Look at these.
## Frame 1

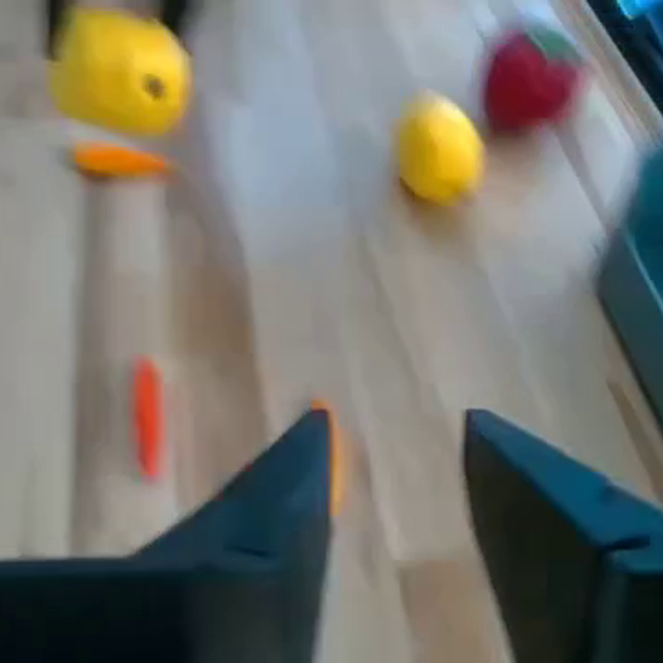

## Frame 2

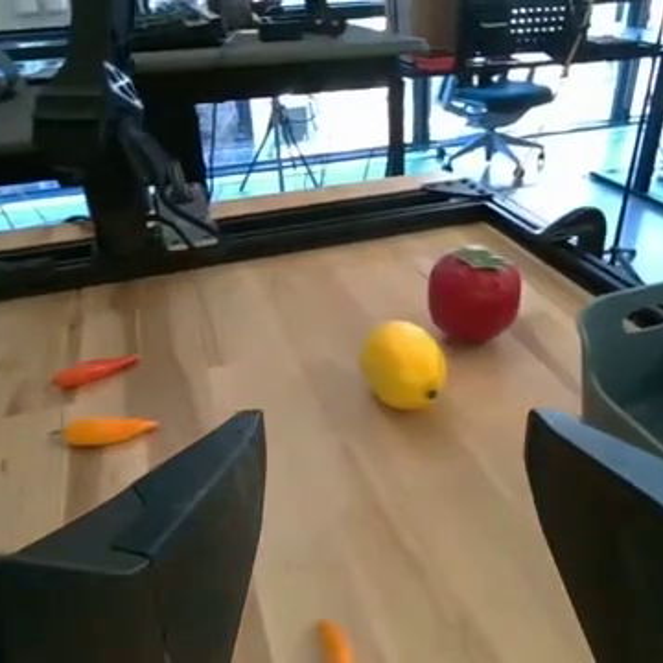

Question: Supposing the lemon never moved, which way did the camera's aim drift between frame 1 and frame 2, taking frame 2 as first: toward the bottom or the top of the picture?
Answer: the bottom

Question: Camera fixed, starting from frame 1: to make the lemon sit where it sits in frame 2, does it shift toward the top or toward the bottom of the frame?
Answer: toward the bottom

